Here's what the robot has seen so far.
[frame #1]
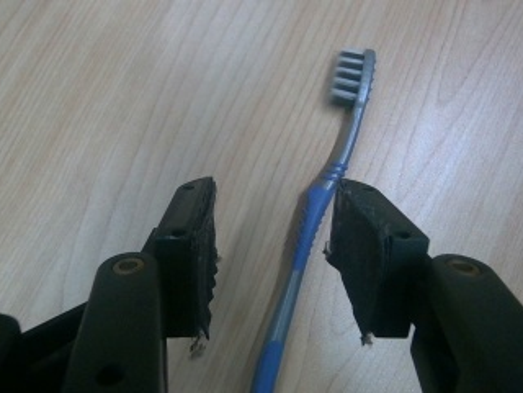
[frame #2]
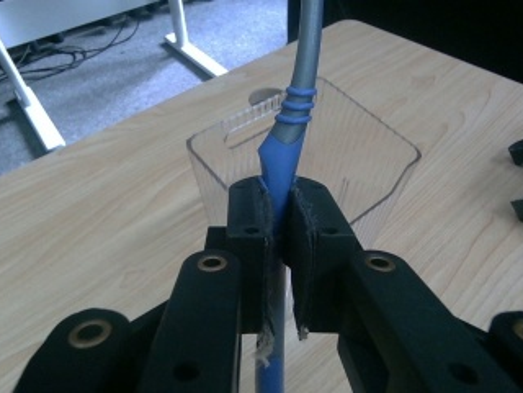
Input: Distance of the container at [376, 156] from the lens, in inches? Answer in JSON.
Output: {"estimate_in": 9}
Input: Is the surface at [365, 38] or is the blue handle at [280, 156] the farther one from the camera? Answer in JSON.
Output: {"estimate": "surface at [365, 38]"}
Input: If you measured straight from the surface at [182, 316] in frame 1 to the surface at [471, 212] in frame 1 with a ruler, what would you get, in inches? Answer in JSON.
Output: {"estimate_in": 6}
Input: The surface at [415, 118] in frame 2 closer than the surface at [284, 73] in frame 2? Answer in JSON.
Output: {"estimate": true}
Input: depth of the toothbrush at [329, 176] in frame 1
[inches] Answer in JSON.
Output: {"estimate_in": 6}
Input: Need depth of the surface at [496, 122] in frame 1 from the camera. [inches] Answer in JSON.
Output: {"estimate_in": 7}
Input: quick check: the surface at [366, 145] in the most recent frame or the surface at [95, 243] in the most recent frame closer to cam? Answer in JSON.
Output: {"estimate": "surface at [366, 145] in the most recent frame"}
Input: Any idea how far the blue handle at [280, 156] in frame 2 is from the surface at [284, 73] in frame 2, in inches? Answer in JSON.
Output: {"estimate_in": 16}
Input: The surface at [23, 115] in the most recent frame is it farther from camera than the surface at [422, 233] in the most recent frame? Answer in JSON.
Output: {"estimate": true}
